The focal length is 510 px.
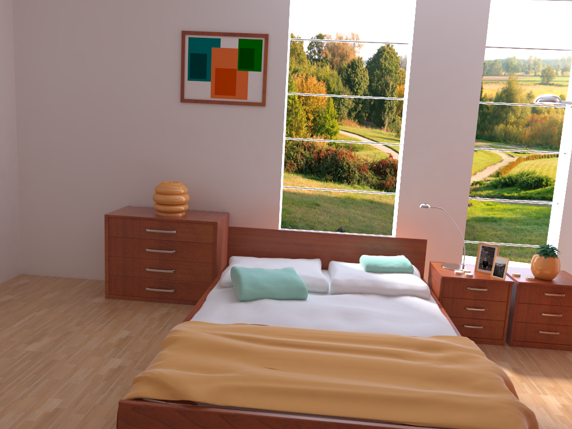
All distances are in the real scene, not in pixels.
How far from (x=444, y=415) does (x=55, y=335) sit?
89.9 inches

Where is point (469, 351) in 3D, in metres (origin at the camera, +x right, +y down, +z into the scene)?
(0.82, 0.61, 2.27)

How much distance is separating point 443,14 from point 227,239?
2218mm

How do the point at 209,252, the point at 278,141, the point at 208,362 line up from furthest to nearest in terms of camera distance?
the point at 278,141 → the point at 209,252 → the point at 208,362

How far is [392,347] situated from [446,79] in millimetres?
2181

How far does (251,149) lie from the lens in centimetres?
384

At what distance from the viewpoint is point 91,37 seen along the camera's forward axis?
380 cm

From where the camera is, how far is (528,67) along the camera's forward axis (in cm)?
531

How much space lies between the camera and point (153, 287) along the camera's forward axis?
3.66 meters

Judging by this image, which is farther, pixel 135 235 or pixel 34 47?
pixel 34 47

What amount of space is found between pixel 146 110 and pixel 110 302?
1450mm

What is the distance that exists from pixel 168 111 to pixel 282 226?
8.16ft

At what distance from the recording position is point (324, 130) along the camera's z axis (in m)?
5.82

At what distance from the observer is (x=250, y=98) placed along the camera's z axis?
378 centimetres

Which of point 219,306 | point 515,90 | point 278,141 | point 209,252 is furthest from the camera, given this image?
point 515,90

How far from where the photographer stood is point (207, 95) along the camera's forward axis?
12.5 ft

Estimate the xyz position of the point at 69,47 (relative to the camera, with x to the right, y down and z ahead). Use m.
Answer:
(-1.64, -1.26, 3.83)

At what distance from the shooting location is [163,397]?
1848 millimetres

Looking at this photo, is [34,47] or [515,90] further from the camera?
[515,90]

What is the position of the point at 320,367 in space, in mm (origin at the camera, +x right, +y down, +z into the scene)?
(142, 625, 2079)

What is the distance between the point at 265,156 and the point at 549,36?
3.46m

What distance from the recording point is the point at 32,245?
4114mm

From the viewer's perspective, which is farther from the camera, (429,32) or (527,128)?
(527,128)
